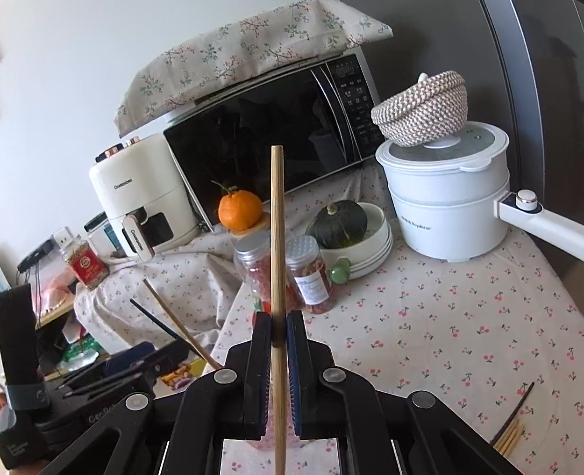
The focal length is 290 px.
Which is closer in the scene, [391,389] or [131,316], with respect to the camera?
[391,389]

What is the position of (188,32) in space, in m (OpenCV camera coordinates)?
(-0.311, -0.637, 0.684)

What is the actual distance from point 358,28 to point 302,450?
0.713 metres

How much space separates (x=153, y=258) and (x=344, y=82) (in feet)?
2.004

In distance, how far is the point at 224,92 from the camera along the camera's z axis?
1.703 ft

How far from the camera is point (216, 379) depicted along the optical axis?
0.075 m

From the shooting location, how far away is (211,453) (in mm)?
51

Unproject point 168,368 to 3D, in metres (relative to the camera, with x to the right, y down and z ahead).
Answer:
(-0.092, 0.098, 0.186)

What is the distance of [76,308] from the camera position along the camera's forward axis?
0.646 meters

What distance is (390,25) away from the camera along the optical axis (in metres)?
0.575

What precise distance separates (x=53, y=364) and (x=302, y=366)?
3.830 ft

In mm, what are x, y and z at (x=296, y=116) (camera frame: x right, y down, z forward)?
(11, -253, 565)

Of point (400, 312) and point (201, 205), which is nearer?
point (400, 312)

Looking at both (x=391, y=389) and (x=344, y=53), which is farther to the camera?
(x=344, y=53)

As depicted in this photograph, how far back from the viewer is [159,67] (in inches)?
17.61

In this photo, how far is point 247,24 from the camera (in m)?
0.447

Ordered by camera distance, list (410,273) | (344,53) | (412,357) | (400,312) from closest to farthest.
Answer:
(412,357)
(400,312)
(410,273)
(344,53)

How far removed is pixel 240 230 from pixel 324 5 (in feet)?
1.659

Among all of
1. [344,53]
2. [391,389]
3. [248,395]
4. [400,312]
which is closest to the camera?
[248,395]

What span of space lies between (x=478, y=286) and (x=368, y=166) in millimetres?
421

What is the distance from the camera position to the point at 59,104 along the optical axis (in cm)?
66.1

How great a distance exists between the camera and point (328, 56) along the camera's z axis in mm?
525

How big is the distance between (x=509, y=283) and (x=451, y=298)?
10.1cm
